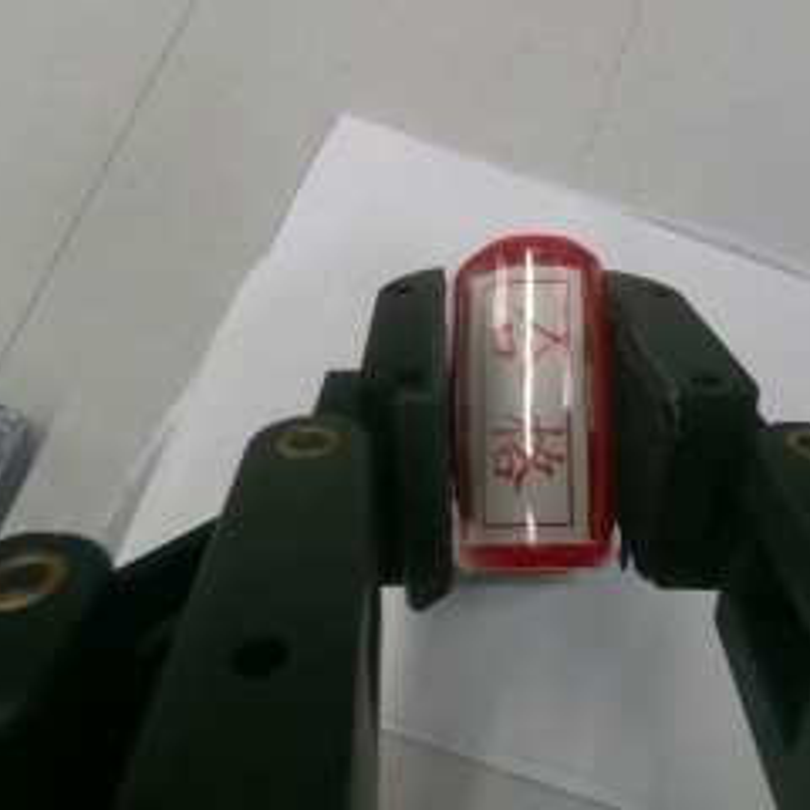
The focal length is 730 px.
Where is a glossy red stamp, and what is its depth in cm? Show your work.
Location: (528, 410)
Endpoints: (533, 234), (533, 572)
Size in the image = 572 − 234 = 338 px
True size ≈ 4.8 cm
Distance = focal length × true size / size in the image = 730 × 4.8 / 338 = 10.4 cm
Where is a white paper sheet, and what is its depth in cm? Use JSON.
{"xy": [804, 389], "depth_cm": 14.3}
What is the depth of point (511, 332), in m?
0.10
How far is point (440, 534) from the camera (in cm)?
9.0
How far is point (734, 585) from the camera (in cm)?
8.3
